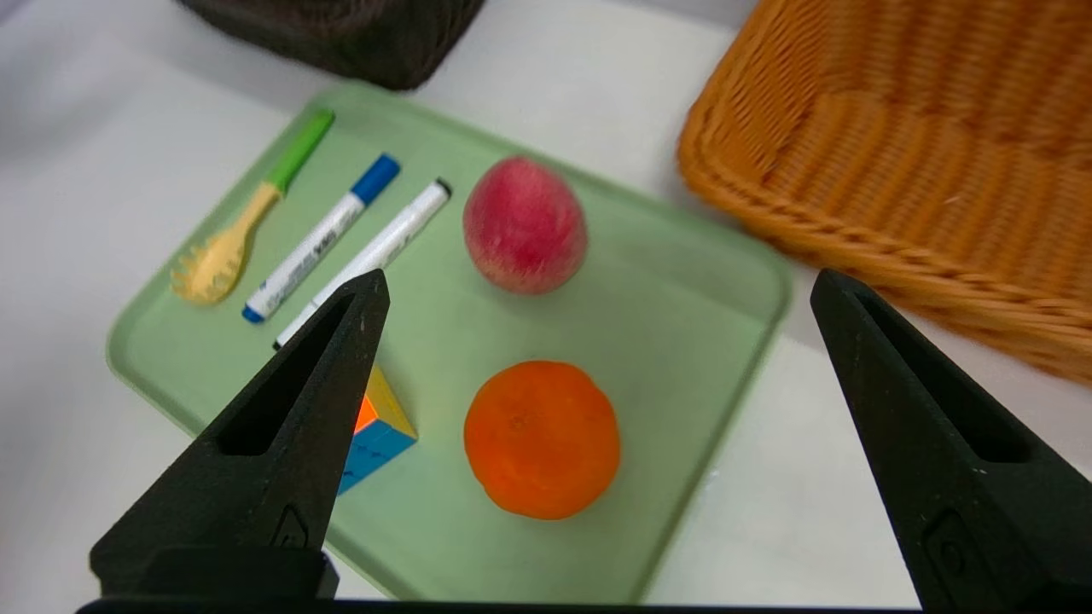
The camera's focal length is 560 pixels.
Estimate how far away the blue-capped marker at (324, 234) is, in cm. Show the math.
Physical size: about 14.3 cm
Opposite edges: (247, 320), (393, 159)
Apparent size = sqrt((393 - 247)^2 + (320 - 159)^2) = 217 px
Depth = focal length * physical size / apparent size = 560 * 14.3 / 217 = 36.9 cm
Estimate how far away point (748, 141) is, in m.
0.308
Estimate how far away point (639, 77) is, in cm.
40.9
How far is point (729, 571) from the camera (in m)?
0.275
